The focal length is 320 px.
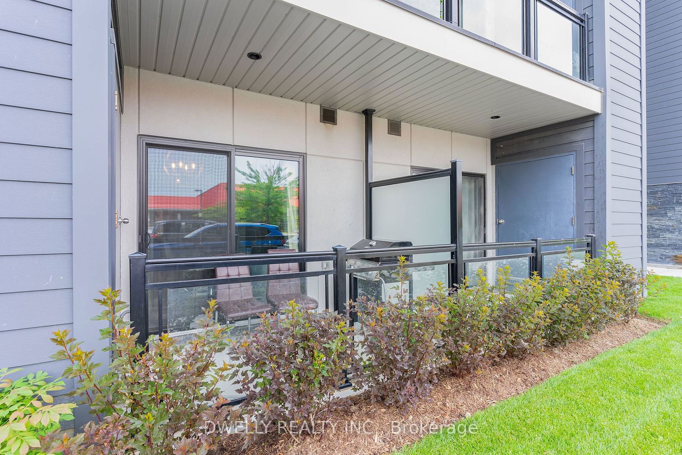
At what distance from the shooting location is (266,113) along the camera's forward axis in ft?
12.8

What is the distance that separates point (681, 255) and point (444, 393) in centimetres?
1017

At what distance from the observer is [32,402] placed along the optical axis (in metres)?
1.13

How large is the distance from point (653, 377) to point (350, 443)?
2417 mm

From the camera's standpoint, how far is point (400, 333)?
2.00 meters

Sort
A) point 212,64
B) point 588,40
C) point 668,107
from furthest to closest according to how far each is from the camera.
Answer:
point 668,107, point 588,40, point 212,64

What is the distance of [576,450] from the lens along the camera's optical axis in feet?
5.54

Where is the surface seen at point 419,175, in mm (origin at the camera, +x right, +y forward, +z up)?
(871, 3586, 584)

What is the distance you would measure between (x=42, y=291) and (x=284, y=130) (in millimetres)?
3032

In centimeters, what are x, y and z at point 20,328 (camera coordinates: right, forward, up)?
(-140, 141, -44)

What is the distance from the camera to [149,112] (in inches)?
127

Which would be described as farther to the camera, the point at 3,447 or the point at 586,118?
the point at 586,118

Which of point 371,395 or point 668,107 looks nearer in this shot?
point 371,395

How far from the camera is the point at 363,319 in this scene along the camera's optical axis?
2096 millimetres

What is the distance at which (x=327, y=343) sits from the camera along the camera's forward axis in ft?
5.59

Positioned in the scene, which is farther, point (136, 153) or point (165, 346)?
point (136, 153)

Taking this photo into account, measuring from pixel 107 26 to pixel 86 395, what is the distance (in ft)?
5.64

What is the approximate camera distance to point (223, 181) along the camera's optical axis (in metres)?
3.64

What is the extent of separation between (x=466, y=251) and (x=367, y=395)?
1612mm

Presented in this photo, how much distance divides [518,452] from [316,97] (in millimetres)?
3808

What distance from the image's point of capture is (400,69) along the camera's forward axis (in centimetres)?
323

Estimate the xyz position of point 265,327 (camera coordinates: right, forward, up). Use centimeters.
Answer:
(-41, 176, -55)

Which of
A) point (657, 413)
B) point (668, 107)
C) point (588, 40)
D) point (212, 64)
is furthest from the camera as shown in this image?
point (668, 107)
